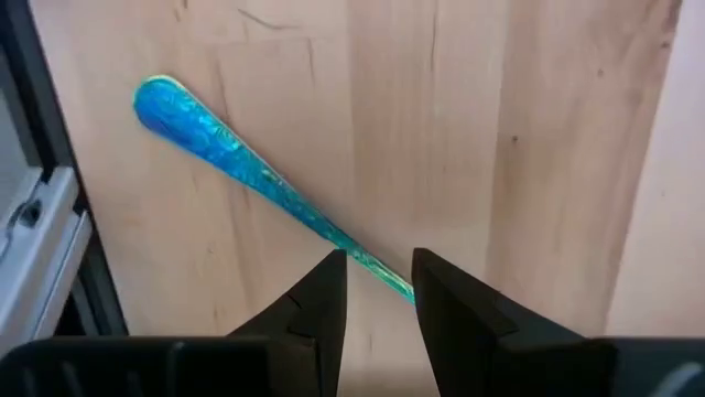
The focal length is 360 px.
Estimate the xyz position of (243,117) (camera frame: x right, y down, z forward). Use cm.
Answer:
(-3.4, -2.7, 11.4)

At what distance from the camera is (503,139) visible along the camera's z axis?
0.108m

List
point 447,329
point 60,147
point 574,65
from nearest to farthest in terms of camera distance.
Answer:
point 447,329 → point 574,65 → point 60,147

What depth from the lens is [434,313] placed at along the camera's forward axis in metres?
0.087

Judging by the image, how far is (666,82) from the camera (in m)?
0.099

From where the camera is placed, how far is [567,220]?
115 millimetres

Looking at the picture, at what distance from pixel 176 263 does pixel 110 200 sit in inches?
1.28

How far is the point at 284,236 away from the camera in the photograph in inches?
4.99

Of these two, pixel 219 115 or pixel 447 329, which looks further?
pixel 219 115

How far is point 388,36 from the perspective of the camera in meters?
0.102

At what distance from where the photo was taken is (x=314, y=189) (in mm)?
120

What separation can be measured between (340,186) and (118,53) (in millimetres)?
82

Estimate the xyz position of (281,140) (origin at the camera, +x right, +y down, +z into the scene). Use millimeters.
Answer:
(-22, -19, 116)

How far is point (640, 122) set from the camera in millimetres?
103

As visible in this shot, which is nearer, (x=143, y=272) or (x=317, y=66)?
(x=317, y=66)

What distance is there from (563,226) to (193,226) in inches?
4.99

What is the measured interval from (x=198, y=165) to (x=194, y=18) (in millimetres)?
46

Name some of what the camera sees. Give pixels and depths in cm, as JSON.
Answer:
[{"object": "blue utensil", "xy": [259, 181], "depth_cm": 11.8}]
